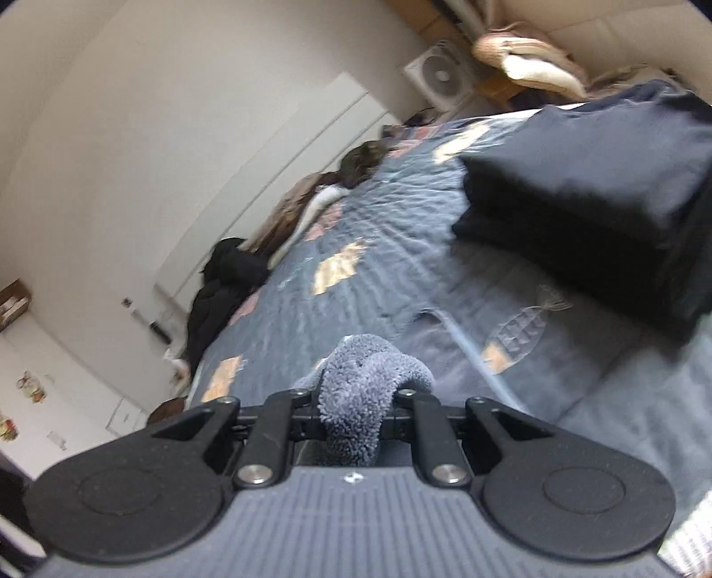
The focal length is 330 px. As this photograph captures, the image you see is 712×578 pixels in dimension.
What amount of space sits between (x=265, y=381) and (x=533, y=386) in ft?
2.043

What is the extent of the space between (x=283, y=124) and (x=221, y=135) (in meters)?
0.369

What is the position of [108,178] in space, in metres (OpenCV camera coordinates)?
(-1.540, -0.763, 1.556)

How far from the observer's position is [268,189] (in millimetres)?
1704

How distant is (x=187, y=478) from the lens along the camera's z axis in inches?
2.01

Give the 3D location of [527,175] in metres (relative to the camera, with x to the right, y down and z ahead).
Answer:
(0.191, -0.137, 0.311)

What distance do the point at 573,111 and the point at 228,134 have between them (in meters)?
1.768

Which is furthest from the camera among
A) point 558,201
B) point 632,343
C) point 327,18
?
point 327,18

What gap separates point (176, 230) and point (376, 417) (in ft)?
6.673

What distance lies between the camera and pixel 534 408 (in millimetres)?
255

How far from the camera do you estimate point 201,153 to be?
1.629 meters

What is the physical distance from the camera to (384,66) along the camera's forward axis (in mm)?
1565

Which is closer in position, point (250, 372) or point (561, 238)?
point (561, 238)

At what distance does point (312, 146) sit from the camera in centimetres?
165.8

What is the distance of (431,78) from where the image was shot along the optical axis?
4.561 ft

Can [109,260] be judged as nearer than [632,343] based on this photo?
No

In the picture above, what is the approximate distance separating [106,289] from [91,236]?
384 millimetres

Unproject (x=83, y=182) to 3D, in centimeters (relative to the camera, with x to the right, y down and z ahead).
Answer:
(-176.0, -75.9, 152.0)

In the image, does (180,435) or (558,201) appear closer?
(180,435)

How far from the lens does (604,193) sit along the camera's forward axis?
20.9 cm

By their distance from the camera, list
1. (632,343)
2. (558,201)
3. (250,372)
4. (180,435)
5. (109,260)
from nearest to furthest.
(180,435) < (632,343) < (558,201) < (250,372) < (109,260)

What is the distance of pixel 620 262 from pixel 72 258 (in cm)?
264.6

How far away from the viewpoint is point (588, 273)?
27.0 cm
